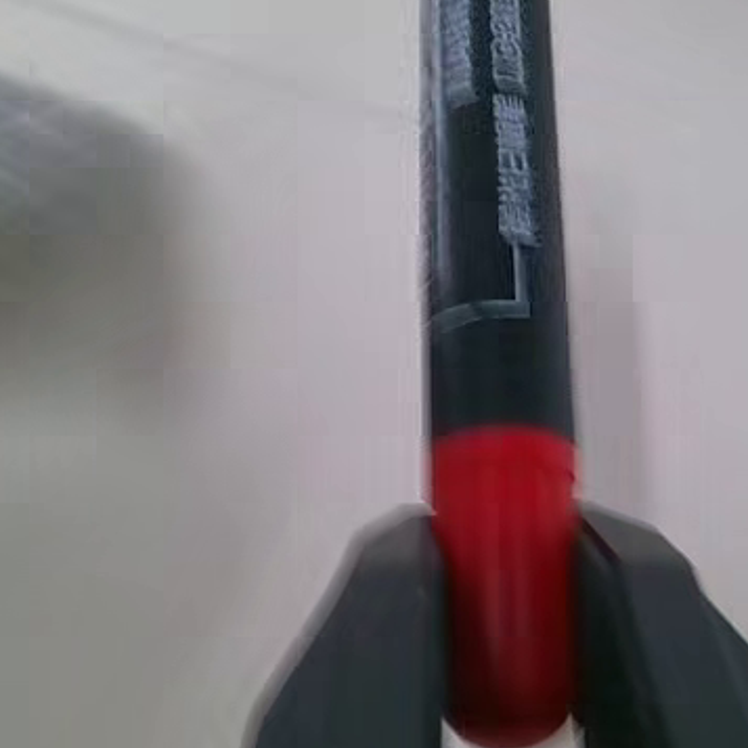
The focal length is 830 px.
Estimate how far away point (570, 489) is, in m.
0.093
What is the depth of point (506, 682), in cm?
8.3
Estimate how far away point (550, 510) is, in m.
0.090
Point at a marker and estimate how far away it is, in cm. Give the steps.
Position in the image: (495, 279)
Edges: (428, 358), (566, 354)
Apparent span = √((566 − 428)² + (358 − 354)²) = 138 px
Real span ≈ 1.6 cm
Distance from the camera = focal length × real span / apparent span = 830 × 1.6 / 138 = 9.6 cm
